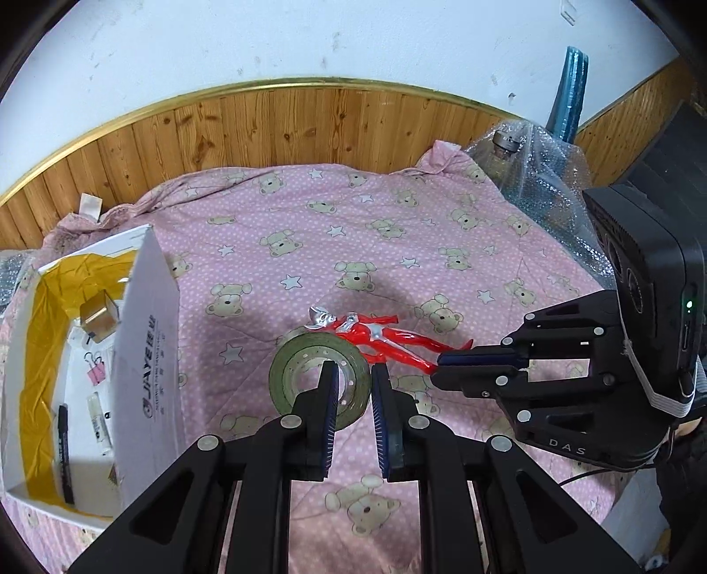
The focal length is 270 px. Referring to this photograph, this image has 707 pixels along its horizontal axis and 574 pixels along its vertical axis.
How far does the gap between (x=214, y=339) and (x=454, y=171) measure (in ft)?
2.063

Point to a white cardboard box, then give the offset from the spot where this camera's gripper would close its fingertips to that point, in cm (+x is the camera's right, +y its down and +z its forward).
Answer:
[146, 353], offset (-18.3, 1.4, 5.5)

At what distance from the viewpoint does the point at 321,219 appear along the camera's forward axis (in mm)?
451

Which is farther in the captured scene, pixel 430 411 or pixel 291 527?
pixel 430 411

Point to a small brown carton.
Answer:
(100, 316)

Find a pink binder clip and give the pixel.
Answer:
(95, 371)

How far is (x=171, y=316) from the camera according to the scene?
10.85 inches

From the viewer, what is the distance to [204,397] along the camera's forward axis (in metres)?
0.249

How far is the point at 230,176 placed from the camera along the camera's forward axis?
45.3 cm

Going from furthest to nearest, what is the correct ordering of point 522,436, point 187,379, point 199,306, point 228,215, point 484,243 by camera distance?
point 484,243 → point 228,215 → point 199,306 → point 187,379 → point 522,436

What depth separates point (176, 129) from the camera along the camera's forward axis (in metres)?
0.354

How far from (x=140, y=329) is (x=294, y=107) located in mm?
464

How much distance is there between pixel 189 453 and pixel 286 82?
21.65 inches

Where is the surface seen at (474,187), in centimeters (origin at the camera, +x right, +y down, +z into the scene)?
(30.1, -27.7, 58.3)

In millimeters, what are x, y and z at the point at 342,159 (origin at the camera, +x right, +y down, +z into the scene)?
(-23, -309, 545)

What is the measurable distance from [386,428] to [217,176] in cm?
54.0

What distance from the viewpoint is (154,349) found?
0.205 metres

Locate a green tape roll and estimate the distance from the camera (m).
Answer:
(305, 360), 0.121 m

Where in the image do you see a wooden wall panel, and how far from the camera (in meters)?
(309, 128), 0.465 meters

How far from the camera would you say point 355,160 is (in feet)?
1.825

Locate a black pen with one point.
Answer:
(64,446)

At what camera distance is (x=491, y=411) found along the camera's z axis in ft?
0.876

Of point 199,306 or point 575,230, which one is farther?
point 575,230
